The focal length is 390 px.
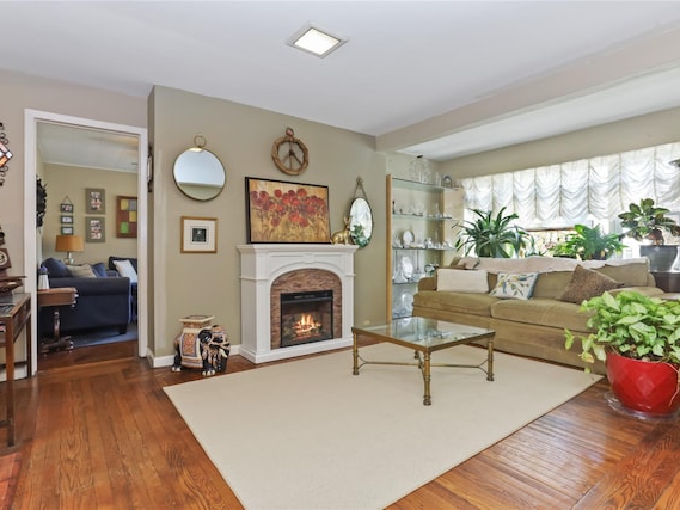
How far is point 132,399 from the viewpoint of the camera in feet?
8.76

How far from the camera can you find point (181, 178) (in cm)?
351

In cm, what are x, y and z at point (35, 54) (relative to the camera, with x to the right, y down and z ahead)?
(-223, -147, 282)

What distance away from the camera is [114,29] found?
2.52 meters

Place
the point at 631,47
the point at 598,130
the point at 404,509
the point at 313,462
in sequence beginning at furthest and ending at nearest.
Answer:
the point at 598,130 → the point at 631,47 → the point at 313,462 → the point at 404,509

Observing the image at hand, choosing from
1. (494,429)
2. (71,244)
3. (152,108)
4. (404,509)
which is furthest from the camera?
(71,244)

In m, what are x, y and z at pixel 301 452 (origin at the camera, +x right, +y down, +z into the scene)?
(-0.19, 1.00, 1.97)

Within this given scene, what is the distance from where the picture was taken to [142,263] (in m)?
3.69

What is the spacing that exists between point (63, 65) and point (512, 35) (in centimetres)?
332

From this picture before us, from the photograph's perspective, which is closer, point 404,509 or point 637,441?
point 404,509

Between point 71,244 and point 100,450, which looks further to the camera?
point 71,244

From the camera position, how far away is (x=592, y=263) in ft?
13.2

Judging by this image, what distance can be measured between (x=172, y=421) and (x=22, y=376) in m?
1.72

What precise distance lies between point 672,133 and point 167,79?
5024 millimetres

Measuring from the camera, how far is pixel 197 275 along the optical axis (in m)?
3.64

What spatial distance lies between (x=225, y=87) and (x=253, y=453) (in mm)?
2981

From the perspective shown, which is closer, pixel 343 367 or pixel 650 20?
pixel 650 20

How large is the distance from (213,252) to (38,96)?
188cm

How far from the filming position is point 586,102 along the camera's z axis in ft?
12.9

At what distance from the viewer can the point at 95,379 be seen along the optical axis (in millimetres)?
3075

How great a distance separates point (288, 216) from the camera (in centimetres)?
417

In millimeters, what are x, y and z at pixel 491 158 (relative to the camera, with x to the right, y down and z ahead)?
(2254, -1438, 5783)

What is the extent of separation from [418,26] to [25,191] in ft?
10.6
